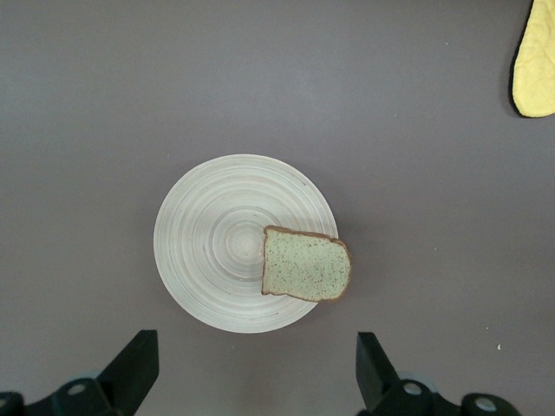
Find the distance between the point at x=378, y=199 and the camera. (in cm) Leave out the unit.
55.8

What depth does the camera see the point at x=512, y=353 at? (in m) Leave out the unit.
0.603

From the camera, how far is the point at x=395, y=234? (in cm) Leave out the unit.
56.8

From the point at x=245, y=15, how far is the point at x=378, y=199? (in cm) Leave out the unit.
35.7

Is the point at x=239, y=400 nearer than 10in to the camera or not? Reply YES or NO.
NO

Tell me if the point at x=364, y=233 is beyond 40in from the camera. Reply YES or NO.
NO

